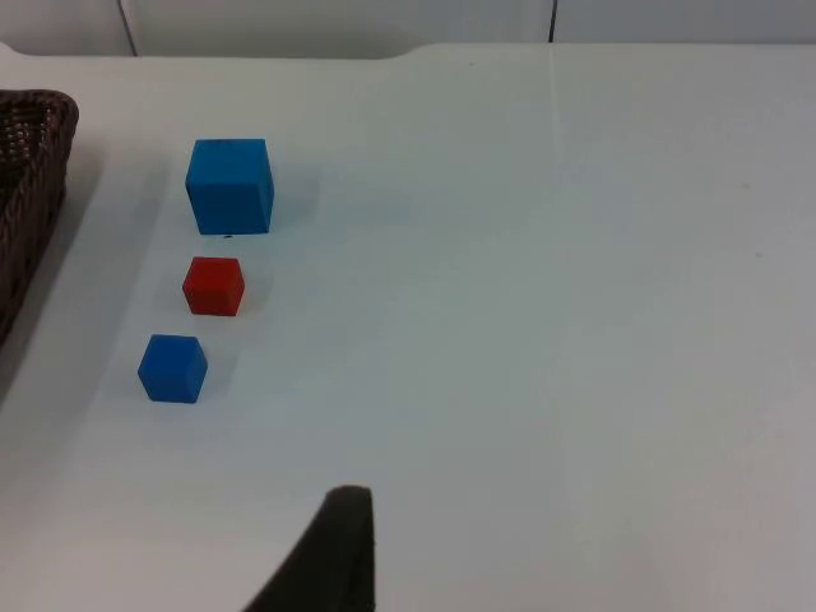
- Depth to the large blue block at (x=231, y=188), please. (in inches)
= 21.0
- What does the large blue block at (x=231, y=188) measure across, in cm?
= 6.3
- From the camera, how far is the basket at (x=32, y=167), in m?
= 0.508
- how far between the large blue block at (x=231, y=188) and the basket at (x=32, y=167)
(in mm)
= 125
